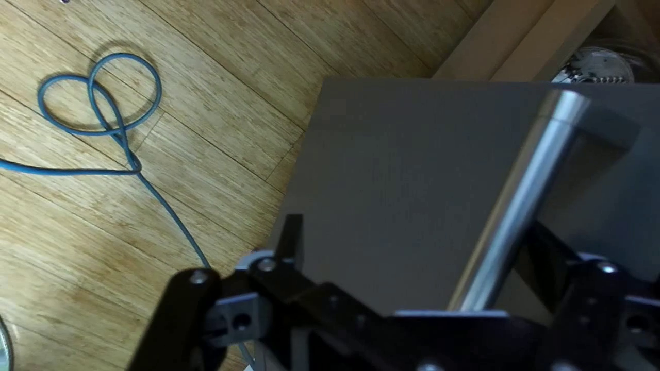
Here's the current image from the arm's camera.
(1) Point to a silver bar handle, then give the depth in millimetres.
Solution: [526, 191], 137 mm
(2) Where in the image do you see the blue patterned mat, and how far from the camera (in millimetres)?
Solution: I can't see the blue patterned mat here.
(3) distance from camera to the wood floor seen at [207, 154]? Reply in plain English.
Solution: Its depth is about 780 mm.
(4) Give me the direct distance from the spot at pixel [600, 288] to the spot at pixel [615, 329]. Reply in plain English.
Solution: Approximately 17 mm.
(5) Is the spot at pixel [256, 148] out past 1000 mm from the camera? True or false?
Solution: False
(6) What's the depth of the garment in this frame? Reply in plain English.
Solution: I can't see the garment here.
